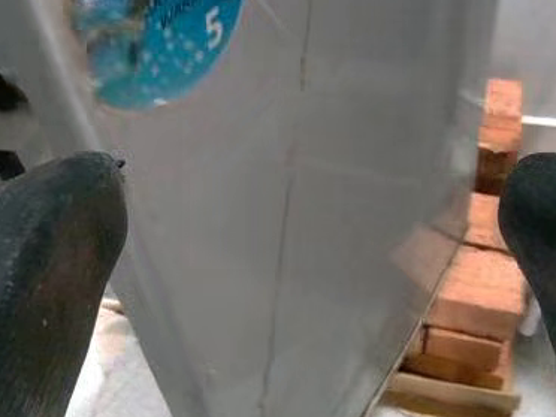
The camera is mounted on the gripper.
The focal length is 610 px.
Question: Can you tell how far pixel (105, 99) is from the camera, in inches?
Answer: 8.4 inches.

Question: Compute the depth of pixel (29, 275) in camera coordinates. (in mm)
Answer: 67 millimetres.

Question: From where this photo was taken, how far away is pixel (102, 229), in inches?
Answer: 3.6 inches.

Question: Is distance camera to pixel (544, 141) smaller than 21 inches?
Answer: No.

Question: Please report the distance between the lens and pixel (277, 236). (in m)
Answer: 0.366 metres.

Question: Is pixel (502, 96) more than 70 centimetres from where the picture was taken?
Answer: Yes.

